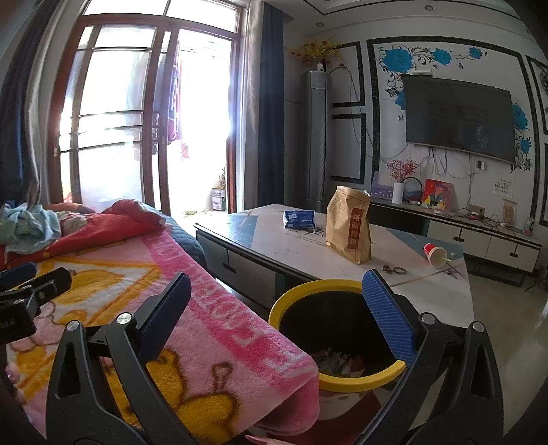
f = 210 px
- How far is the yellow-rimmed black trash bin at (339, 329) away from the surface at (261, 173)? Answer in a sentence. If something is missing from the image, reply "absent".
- The vector from the yellow-rimmed black trash bin at (339, 329) to the surface at (261, 173) has a length of 1702 mm.
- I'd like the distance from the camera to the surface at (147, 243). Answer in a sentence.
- The z-distance from the camera to the surface at (147, 243) is 487 mm.
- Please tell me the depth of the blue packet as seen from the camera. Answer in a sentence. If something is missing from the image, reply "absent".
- The camera is separated from the blue packet by 1064 mm.
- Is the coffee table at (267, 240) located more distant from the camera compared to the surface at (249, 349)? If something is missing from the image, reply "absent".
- Yes
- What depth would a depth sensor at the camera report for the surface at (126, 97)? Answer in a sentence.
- The range from the camera to the surface at (126, 97) is 1187 mm.
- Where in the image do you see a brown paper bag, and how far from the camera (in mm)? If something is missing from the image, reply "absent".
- (349, 226), 682 mm
